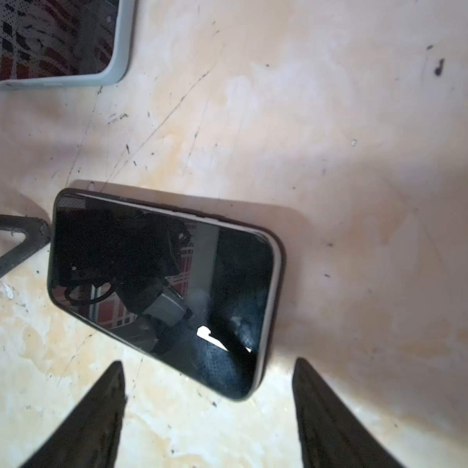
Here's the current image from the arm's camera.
Does a leftward nudge carry the light-cased phone at (48, 40) away from the centre or toward the centre of the image? away from the centre
Which half of the photo should I crop off to keep the light-cased phone at (48, 40), right or left? right
If you scatter-plot the objects' pixel coordinates on matplotlib's default y-up axes without inverting them, which of the light-cased phone at (48, 40) or the black-cased phone at (162, 291) is plotted higher? the black-cased phone
Suppose the planner mirrors the frame horizontally. Which side, left or right, holds the black-cased phone at (162, 291)? right
